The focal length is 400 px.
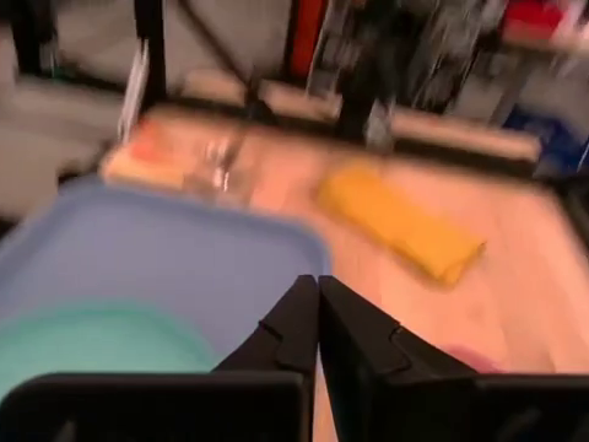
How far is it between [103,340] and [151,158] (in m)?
0.317

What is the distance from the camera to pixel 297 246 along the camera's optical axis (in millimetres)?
503

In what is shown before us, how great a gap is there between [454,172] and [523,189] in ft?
0.382

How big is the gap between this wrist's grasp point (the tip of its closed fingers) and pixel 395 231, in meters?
0.453

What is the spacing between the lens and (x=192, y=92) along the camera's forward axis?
29.88 inches

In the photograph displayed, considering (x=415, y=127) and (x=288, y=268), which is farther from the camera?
(x=415, y=127)

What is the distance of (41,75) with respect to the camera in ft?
2.368

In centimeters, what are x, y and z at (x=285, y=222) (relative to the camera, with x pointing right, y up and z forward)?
(-1.3, -0.2, 50.5)

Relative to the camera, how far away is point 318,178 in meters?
0.632

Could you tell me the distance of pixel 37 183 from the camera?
1.714 metres

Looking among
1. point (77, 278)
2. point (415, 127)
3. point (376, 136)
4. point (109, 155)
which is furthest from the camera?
point (415, 127)

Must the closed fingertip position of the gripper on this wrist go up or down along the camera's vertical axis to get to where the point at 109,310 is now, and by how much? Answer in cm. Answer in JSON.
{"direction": "down", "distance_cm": 7.1}

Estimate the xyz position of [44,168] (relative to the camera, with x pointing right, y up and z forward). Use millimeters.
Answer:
(-1172, 245, 1794)

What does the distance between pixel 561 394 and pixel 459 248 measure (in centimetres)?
53.3

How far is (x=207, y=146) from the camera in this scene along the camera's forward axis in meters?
0.650

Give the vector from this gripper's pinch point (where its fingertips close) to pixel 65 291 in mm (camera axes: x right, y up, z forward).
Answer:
(-245, -54, 292)

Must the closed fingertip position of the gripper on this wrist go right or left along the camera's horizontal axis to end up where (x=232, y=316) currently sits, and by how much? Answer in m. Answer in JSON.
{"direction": "left", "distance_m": 0.071}

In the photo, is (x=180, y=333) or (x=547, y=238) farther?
(x=547, y=238)

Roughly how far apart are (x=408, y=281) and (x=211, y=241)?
0.811 ft

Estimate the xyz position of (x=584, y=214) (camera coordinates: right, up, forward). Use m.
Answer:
(0.454, 0.010, 0.639)

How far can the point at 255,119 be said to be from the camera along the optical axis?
2.368 feet

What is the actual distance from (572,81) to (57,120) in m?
3.904

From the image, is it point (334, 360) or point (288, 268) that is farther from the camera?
point (288, 268)

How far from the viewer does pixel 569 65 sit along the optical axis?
10.791 feet

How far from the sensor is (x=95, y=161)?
0.574 meters

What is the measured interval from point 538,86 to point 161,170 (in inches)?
139.48

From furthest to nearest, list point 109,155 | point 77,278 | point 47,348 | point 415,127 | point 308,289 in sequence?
point 415,127, point 109,155, point 77,278, point 47,348, point 308,289
